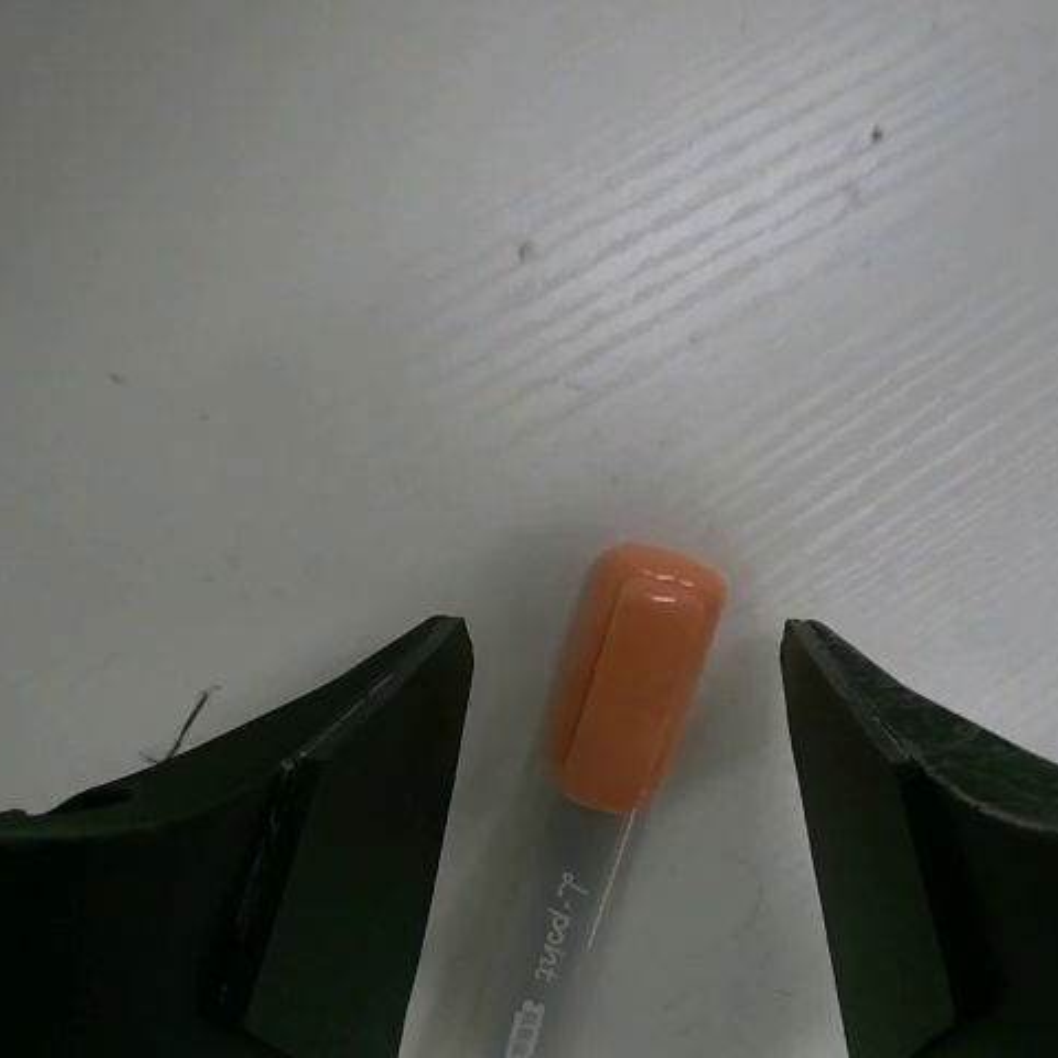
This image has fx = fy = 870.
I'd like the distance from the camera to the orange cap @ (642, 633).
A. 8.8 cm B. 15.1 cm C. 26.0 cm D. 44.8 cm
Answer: B
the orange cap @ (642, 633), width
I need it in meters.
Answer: 0.024 m
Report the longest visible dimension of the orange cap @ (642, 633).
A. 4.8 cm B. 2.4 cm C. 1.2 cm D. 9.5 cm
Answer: A
